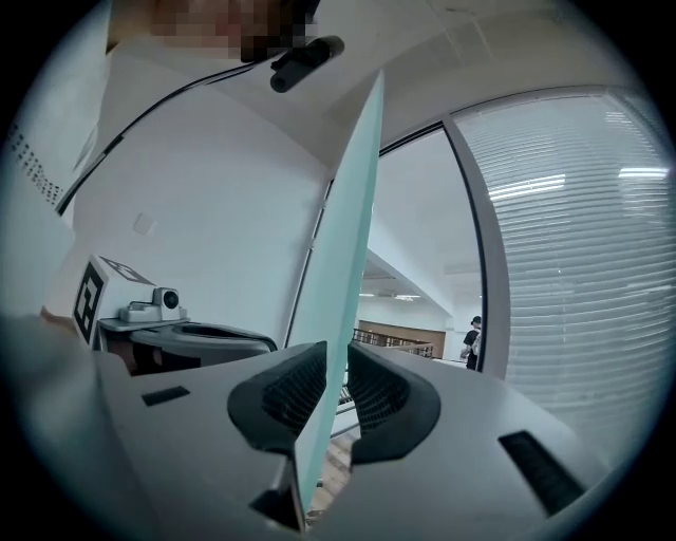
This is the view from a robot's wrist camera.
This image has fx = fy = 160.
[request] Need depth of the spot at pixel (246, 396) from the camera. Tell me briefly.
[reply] Approximately 4.8 centimeters.
